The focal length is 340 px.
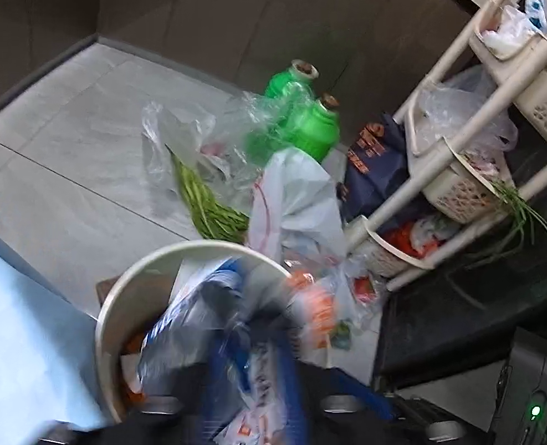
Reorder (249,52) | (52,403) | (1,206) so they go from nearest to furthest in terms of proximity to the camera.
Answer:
(52,403) < (1,206) < (249,52)

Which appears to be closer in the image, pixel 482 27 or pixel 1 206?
pixel 482 27

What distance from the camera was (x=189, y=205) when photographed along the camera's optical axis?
861 millimetres

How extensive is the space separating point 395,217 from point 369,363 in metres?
0.389

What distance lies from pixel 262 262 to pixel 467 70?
0.762 m

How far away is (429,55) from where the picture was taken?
2.854 ft

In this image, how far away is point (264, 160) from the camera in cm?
78.1

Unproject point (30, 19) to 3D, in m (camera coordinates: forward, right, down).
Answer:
(0.692, -0.705, -0.646)

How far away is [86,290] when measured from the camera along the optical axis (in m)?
0.655

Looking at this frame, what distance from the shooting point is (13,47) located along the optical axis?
69.4 cm

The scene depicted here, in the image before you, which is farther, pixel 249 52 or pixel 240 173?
pixel 249 52

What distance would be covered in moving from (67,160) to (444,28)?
1.132 metres

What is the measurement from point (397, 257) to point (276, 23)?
77.8 centimetres

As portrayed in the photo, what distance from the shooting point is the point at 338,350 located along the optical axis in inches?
31.92

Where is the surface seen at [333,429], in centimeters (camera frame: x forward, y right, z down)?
(7.4, 1.6, 5.2)

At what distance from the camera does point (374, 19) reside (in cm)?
84.1

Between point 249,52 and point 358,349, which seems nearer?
point 358,349

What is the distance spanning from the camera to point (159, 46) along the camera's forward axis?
110.2cm

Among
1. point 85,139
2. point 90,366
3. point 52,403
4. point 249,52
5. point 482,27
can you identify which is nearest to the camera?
point 52,403

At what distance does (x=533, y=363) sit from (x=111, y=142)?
102.2 centimetres

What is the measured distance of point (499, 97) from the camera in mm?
449

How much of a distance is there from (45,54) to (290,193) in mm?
965

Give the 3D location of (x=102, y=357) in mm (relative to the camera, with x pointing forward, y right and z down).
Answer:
(208, -122, 94)
